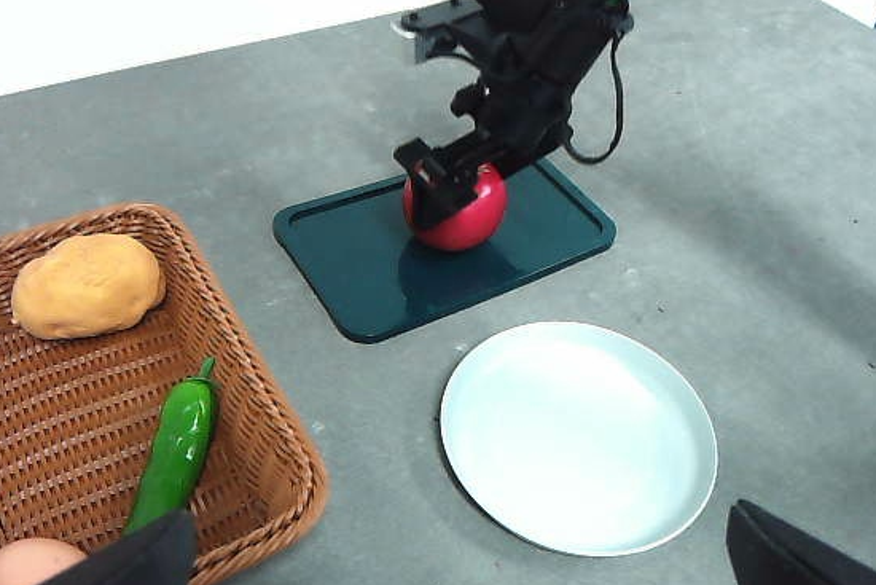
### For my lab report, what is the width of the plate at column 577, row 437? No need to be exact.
0.19 meters

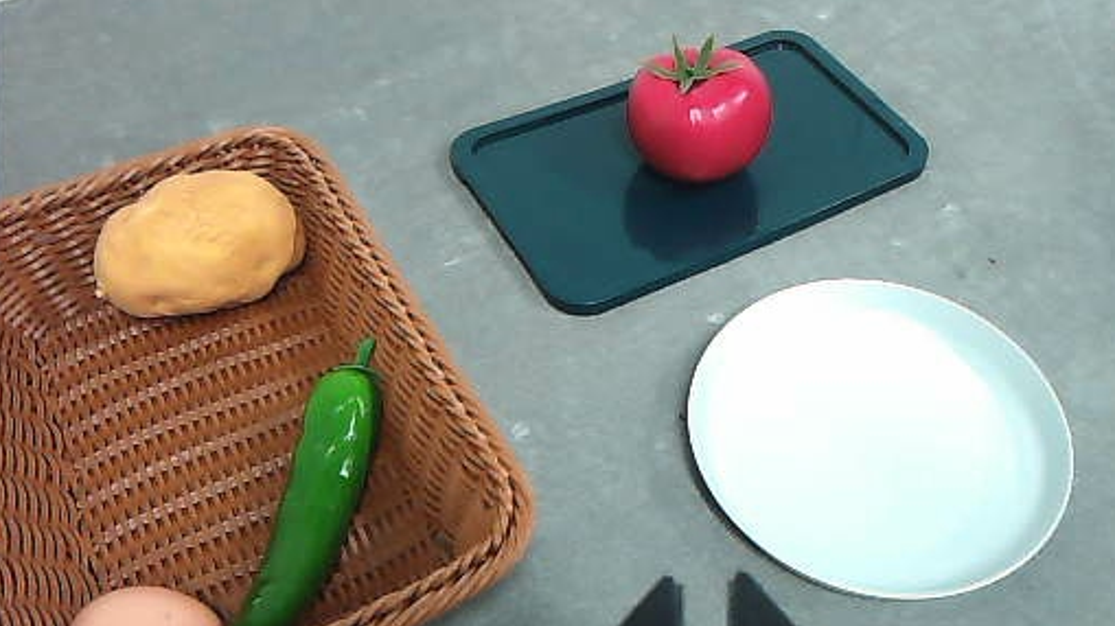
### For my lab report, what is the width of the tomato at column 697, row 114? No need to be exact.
0.08 meters

